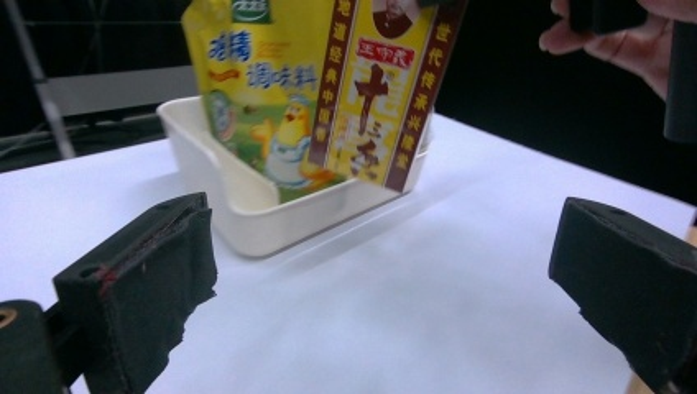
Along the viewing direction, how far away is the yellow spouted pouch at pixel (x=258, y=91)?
Around 27.8 centimeters

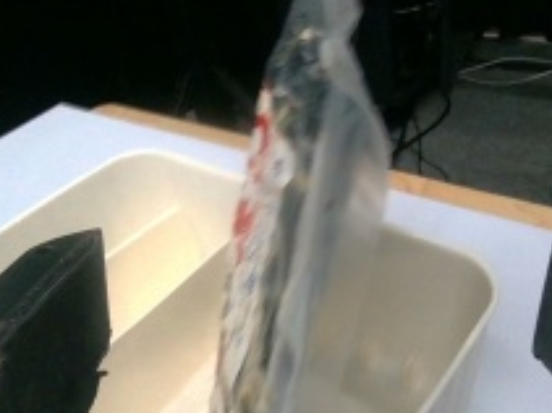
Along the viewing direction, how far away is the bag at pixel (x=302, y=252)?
Around 12.6 centimeters

